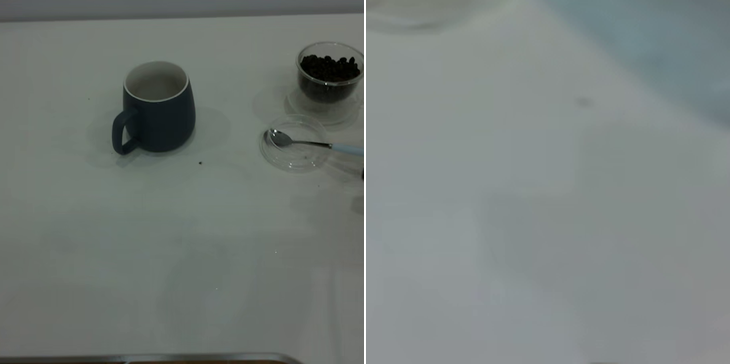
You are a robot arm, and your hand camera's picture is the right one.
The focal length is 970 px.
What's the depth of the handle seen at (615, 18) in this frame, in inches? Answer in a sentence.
The distance from the camera to the handle seen at (615, 18) comes out to 6.6 in.

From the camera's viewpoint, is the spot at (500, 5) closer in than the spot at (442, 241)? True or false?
True

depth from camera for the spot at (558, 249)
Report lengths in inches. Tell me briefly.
The depth of the spot at (558, 249) is 8.0 in.

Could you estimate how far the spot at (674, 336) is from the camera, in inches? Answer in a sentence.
In camera coordinates, the spot at (674, 336) has a depth of 7.7 in.

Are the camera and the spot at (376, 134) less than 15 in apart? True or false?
True

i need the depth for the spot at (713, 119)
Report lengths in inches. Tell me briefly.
The spot at (713, 119) is at a depth of 6.6 in.

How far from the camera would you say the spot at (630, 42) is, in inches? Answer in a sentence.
The camera sees the spot at (630, 42) at a depth of 6.7 in.

